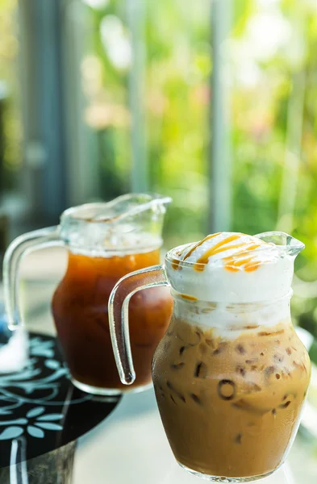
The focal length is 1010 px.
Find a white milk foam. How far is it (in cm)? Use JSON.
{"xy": [232, 281], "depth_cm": 55.8}
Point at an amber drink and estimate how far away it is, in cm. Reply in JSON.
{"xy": [93, 318], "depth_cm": 69.4}
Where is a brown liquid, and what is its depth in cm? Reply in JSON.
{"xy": [230, 396], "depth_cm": 55.6}
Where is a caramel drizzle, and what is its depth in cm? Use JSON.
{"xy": [229, 260], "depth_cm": 55.9}
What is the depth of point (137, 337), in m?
0.69
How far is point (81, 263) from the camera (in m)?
0.71
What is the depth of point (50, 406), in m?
0.69
